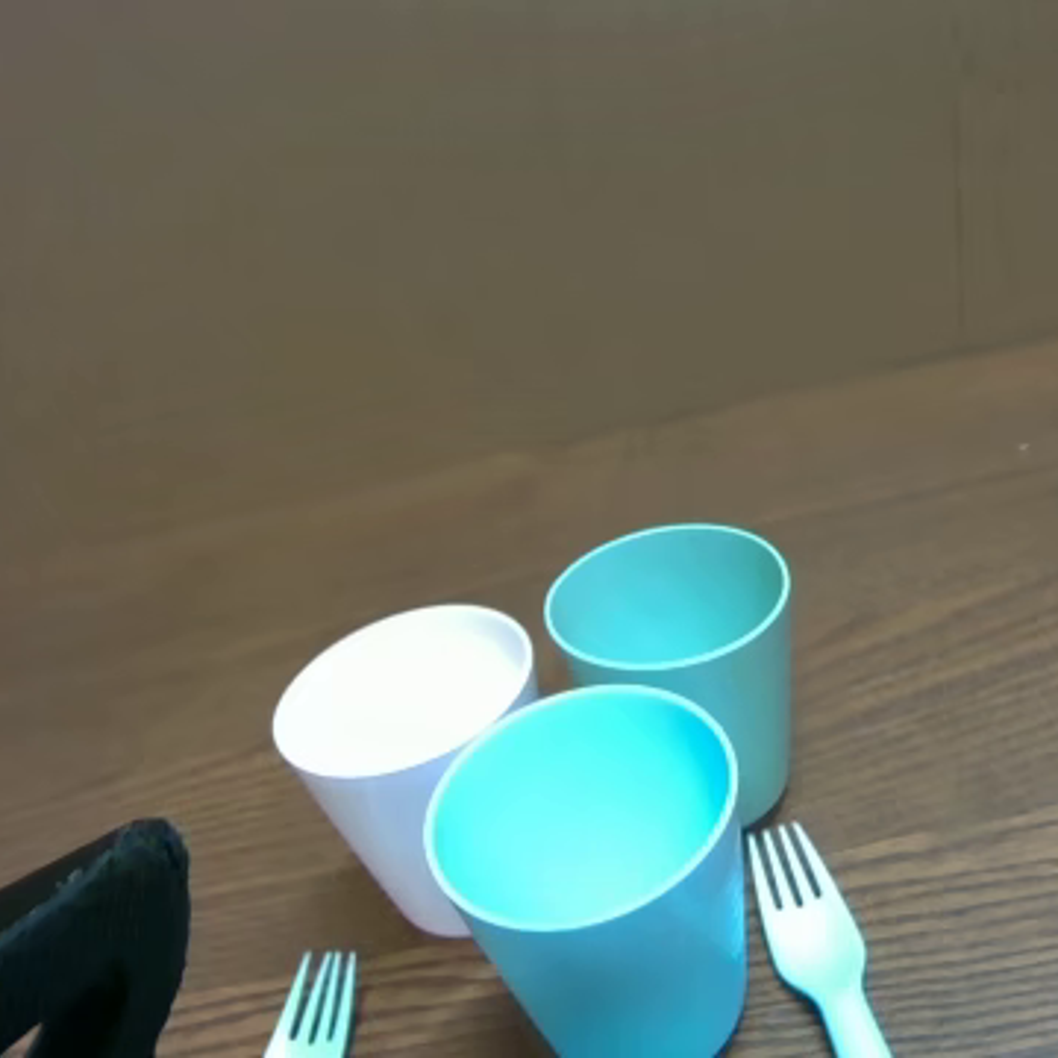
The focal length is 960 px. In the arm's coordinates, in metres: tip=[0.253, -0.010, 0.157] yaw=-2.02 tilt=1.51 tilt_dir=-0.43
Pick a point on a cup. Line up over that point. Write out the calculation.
Cup: pixel (398, 695)
Spot straight below the gripper: below the image
Error right in the image ~ -0.104 m
Error up in the image ~ 0.170 m
Image right, in the arm's axes = (cos(yaw), sin(yaw)) = (cos(-2.02), sin(-2.02)) = (-0.434, -0.901)
Image up, in the arm's axes = (-sin(yaw), cos(yaw)) = (0.901, -0.434)
Move = error right * image right + error up * image up = -0.104 * (-0.434, -0.901) + 0.170 * (0.901, -0.434) = (0.198, 0.020) m
Target = tip + move = (0.253, -0.010) + (0.198, 0.020) = (0.451, 0.010) m
Length of the move = sqrt(0.198**2 + 0.020**2) = 0.199 m
Lined up to begin with (within 0.02 m)? 0.199 >= 0.02, so no
